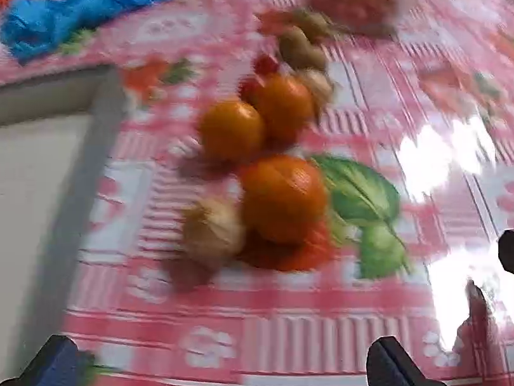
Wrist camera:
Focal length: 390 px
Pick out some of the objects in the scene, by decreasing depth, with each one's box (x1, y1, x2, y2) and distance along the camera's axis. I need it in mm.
1. red berry: [253, 53, 280, 78]; 260 mm
2. red berry: [237, 76, 263, 105]; 237 mm
3. orange fruit: [252, 76, 315, 143]; 203 mm
4. orange fruit: [198, 99, 265, 162]; 198 mm
5. orange fruit: [240, 155, 328, 244]; 161 mm

